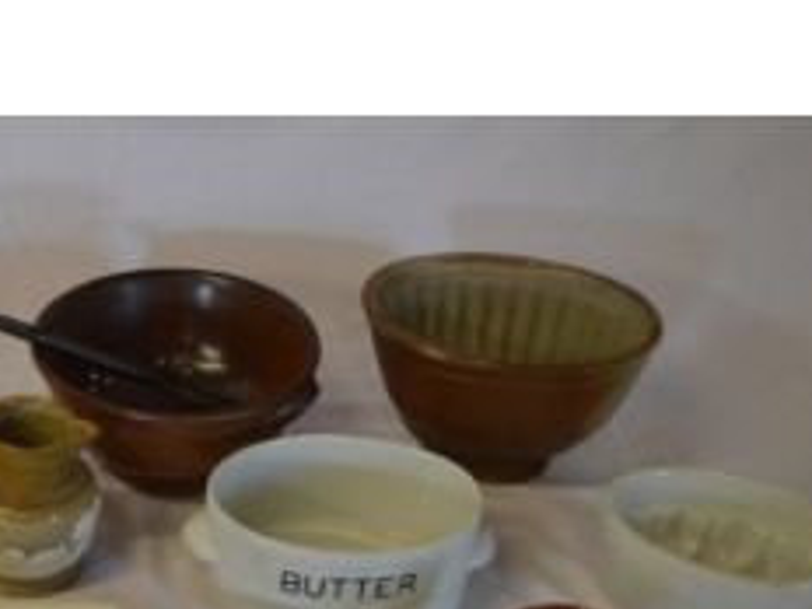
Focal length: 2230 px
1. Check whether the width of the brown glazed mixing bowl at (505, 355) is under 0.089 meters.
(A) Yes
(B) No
(B)
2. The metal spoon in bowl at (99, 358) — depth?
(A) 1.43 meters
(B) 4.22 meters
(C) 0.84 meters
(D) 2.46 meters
(A)
